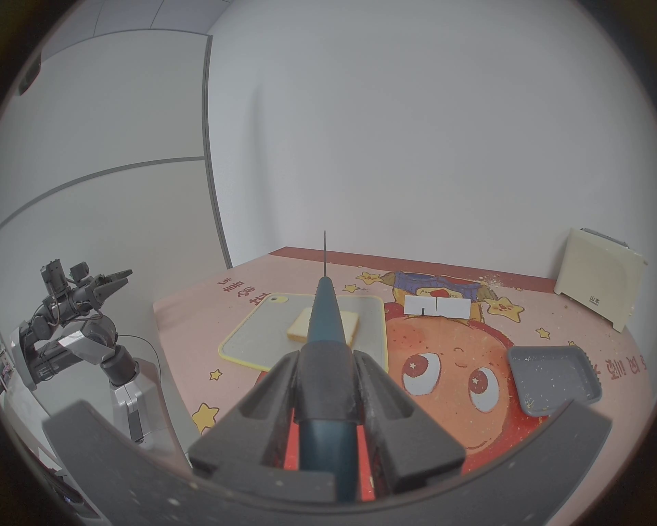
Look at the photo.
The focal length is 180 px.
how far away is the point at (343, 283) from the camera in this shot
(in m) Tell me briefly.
It's about 0.433 m away.
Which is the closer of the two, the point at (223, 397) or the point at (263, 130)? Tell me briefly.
The point at (223, 397).
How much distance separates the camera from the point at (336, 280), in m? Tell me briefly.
Looks like 0.453 m.
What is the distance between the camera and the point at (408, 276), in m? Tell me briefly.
Its depth is about 0.431 m.
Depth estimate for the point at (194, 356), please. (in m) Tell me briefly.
Its depth is about 0.230 m.
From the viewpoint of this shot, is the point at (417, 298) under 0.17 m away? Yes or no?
No.
